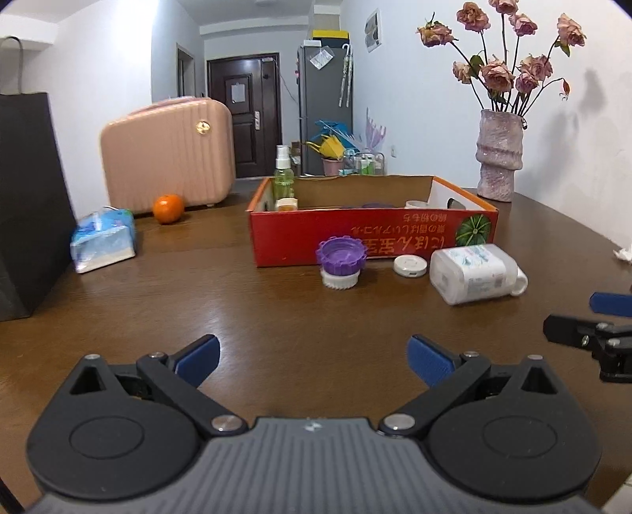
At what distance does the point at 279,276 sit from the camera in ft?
1.11

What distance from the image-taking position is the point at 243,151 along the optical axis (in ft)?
14.69

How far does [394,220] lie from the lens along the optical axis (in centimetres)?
33.5

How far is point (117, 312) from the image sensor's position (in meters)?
0.27

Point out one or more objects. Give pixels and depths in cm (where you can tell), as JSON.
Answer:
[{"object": "pink case", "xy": [166, 154], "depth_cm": 53.2}, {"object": "crumpled tissue", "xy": [624, 253]}, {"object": "black paper bag", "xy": [28, 206]}, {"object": "red cardboard box", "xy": [371, 237], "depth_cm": 34.5}, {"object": "small round white case", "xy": [410, 266], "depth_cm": 33.5}, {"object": "purple-lidded jar", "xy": [341, 263], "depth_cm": 29.9}]

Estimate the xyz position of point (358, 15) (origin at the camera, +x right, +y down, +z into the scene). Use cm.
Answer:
(41.7, -239.7, 206.7)

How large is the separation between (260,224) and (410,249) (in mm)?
184

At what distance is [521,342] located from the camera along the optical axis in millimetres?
217

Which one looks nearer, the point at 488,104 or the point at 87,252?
the point at 87,252

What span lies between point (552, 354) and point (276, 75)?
16.244ft

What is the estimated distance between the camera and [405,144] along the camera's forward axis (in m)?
1.71

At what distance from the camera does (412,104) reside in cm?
151.0

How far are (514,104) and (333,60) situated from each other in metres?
2.69

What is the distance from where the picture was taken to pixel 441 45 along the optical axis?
105.2 cm

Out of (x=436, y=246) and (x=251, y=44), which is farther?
(x=251, y=44)

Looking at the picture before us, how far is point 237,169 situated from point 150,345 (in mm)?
4791

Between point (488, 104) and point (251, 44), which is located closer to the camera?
point (488, 104)

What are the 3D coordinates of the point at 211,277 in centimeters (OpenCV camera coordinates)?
(-12.5, 1.6, 34.2)
